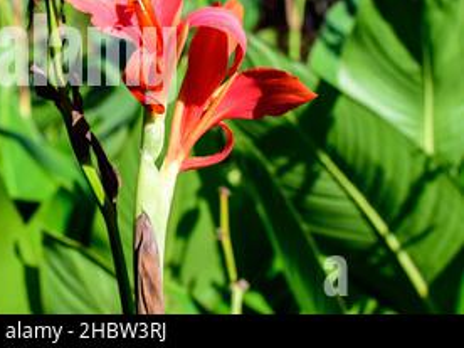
Distance, the green flower stem at x=91, y=168 to the pale green stem sheath at x=155, y=187 (mm)? Write numbers in words.
Answer:
twenty-six millimetres
How much distance separates the camera from the green flower stem at x=91, y=168 (mm)? Write numbers in words.
Answer:
four hundred ninety-four millimetres
How far away from the viewer does the pale green stem sheath at x=155, y=187 sit (mm)? Write numbers in words.
Answer:
four hundred ninety-five millimetres
Find the real distance, not the image one, between the flower cluster at x=162, y=21 and the spot at x=402, y=47. Use mm. Write numbers in words.
Answer:
five hundred fifty millimetres
Find the depth of the spot at x=402, y=47. Use mm. Write numbers in words.
Answer:
one thousand two millimetres
Which one is more in the foreground, the spot at x=442, y=74 or the spot at x=158, y=64?
Answer:
the spot at x=158, y=64
How far apart are the spot at x=158, y=64 and the spot at x=414, y=254 in real space, point to point (mm)? Write numbers in words.
Answer:
four hundred thirty-one millimetres
How far is the flower cluster from where the picture was taken (mm)? Write numbers in words.
Answer:
four hundred ninety-six millimetres
